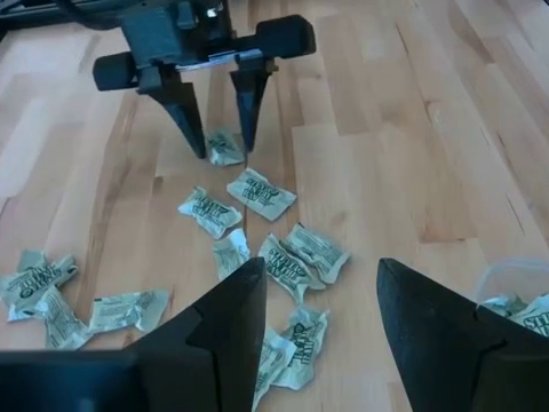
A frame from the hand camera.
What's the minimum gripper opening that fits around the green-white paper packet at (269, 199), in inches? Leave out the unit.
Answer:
1.1
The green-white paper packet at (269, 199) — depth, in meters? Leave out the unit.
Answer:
0.310
